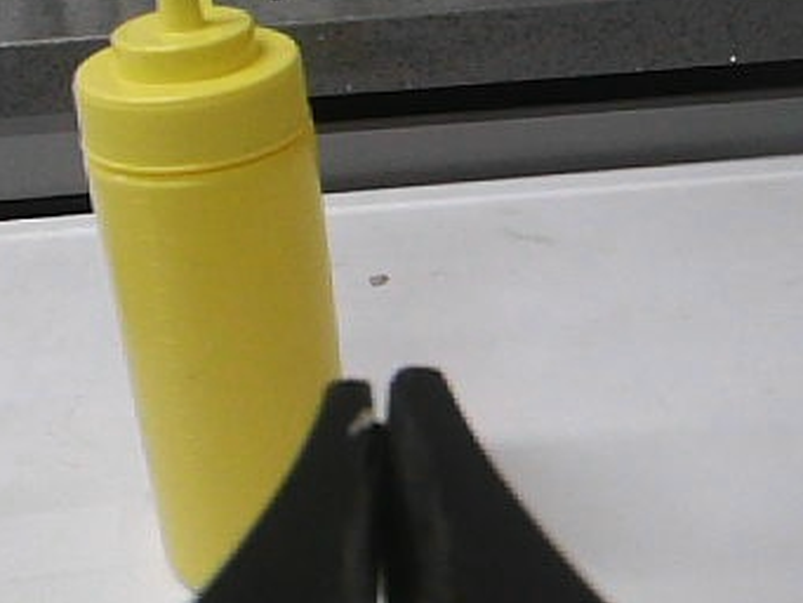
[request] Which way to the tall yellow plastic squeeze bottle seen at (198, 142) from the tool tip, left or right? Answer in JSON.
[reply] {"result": "left"}
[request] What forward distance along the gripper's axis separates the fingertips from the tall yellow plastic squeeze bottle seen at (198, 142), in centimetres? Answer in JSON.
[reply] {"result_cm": 17.5}
